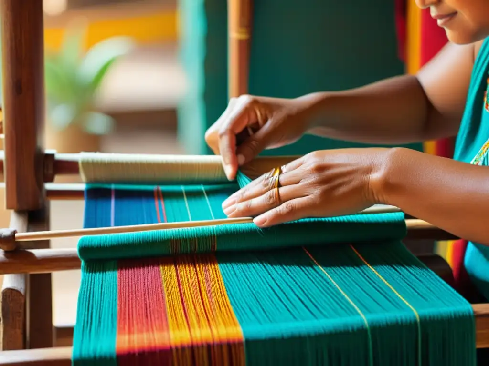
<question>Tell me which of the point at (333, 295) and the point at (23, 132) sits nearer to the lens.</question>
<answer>the point at (333, 295)</answer>
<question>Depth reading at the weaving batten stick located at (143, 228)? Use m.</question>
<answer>~0.944 m</answer>
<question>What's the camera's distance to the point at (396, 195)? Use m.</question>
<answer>~0.902 m</answer>
